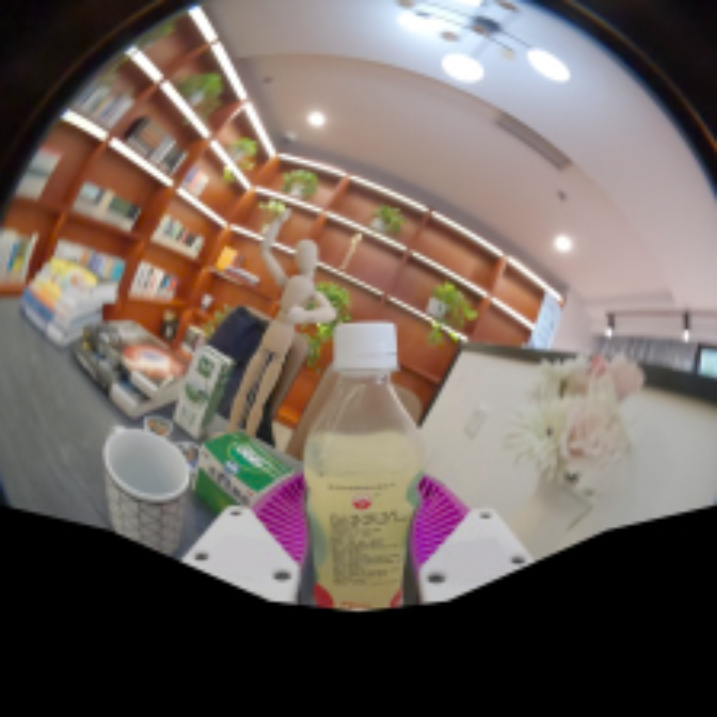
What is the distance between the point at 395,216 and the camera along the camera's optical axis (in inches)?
85.65

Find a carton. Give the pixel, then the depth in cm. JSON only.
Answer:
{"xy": [212, 382], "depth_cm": 35.1}

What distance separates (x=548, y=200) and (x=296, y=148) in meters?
2.358

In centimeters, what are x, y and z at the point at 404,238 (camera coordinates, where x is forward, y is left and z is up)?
(235.1, -40.3, 107.1)

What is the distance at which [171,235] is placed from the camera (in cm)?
170.2

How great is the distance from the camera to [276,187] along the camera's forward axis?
2325mm

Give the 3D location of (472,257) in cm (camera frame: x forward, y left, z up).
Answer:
(235.9, -104.7, 93.0)

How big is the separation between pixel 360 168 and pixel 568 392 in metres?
2.636

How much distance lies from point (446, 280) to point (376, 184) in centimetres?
108.1

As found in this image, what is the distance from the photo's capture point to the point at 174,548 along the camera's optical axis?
0.524 ft

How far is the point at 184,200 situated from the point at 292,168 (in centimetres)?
117.7

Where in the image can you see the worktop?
[81, 449]

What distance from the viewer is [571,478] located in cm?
20.5

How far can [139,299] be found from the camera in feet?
5.392

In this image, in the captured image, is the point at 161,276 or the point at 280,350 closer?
the point at 280,350

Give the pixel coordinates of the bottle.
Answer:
(366, 449)

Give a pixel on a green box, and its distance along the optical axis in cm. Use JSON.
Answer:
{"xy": [238, 472], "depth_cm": 24.6}

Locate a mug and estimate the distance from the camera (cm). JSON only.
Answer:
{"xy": [145, 488], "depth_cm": 17.5}

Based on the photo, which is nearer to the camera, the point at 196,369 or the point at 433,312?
the point at 196,369

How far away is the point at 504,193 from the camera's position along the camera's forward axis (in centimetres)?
168.6

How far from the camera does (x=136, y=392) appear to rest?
0.316 m

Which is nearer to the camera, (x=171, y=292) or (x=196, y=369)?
(x=196, y=369)
